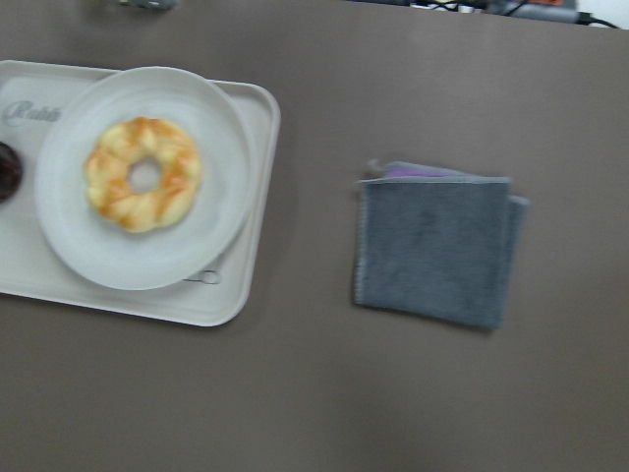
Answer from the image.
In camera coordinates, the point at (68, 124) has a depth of four hundred twenty-six millimetres.
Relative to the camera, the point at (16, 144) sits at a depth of four hundred forty-seven millimetres.
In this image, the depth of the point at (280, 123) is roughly four hundred twenty-one millimetres.
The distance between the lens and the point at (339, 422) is three hundred eighty-three millimetres.
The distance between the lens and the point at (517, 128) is four hundred two millimetres.
